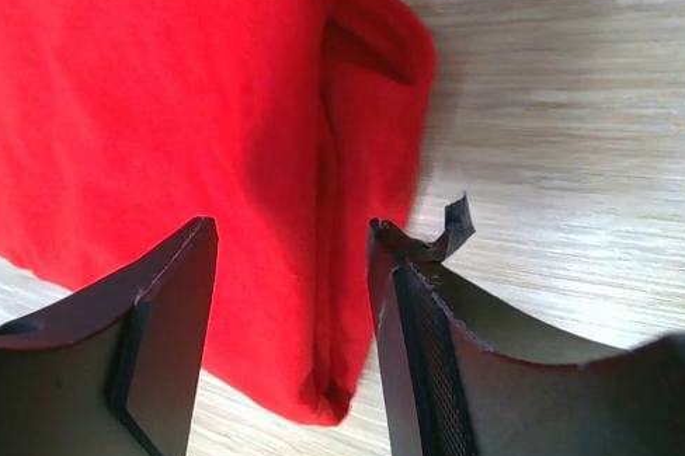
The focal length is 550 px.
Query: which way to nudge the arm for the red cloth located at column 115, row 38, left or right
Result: Left
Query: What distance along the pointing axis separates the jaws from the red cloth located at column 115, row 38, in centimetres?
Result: About 6.2 centimetres
